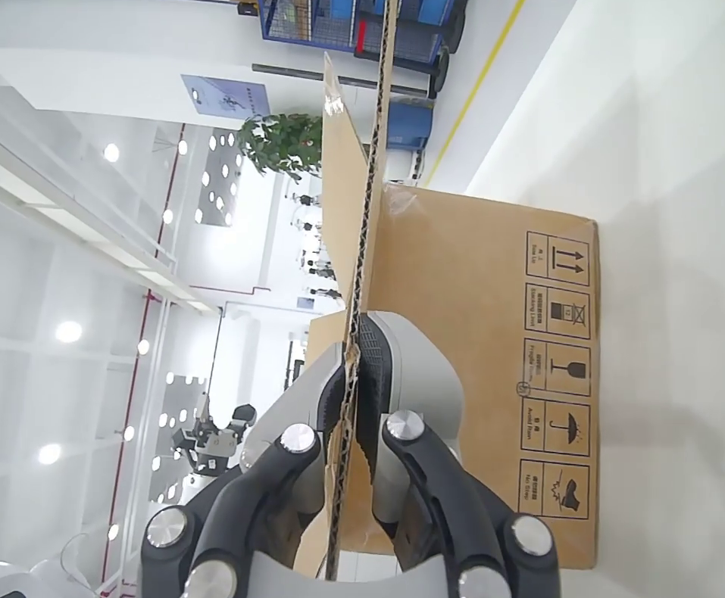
In terms of distance to the camera, between the spot at pixel column 711, row 198 and the spot at pixel column 120, row 76 the larger belongs to the spot at pixel column 120, row 76.
The depth of the spot at pixel column 481, row 89 is 258 cm.
The depth gap between the spot at pixel column 489, row 51 and the farther spot at pixel column 458, row 79 is 65 cm.
